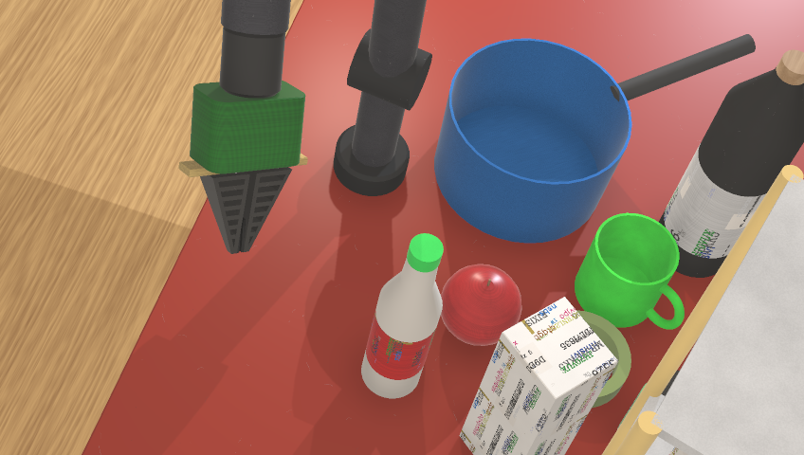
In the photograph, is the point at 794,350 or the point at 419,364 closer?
the point at 794,350

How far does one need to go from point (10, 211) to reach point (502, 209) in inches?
54.14

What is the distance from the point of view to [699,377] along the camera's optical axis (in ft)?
1.91

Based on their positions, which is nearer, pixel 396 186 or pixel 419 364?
pixel 419 364

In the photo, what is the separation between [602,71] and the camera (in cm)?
147.6

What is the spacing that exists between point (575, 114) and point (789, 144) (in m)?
0.31

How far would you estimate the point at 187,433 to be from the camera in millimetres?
1287

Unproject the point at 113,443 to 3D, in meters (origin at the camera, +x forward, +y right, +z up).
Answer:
(1.271, -0.274, -0.205)

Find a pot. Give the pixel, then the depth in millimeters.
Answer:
(542, 134), 1557 millimeters

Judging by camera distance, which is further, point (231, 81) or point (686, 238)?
point (686, 238)

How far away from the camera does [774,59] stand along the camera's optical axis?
168.6 cm

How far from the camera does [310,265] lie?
4.640 feet

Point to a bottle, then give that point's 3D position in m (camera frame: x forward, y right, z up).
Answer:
(737, 165), at (1.319, 0.330, 0.061)

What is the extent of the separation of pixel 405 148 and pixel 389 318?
0.991ft

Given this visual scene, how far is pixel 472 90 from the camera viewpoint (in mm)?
1520

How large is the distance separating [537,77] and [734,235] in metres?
0.29

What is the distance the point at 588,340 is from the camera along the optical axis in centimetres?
116.4

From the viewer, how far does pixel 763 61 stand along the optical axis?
168.1cm

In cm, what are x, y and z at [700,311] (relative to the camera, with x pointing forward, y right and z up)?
(75.9, 16.9, -4.8)
